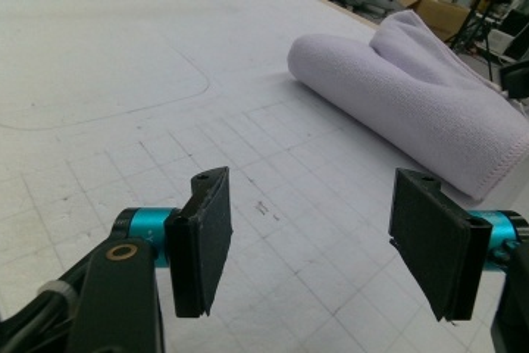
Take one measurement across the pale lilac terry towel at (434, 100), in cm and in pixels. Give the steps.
Actual size ≈ 15.4 cm
Edges: (345, 38), (519, 160)
Apparent size = sqrt((519 - 345)^2 + (160 - 38)^2) = 213 px
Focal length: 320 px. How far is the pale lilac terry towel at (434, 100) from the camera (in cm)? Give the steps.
Depth = focal length * actual size / apparent size = 320 * 15.4 / 213 = 23.1 cm
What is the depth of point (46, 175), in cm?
15.9
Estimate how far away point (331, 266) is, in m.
0.16
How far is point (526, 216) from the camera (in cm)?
22.1
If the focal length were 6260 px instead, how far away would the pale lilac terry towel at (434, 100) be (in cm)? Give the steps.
Depth = focal length * actual size / apparent size = 6260 * 15.4 / 213 = 452.6 cm
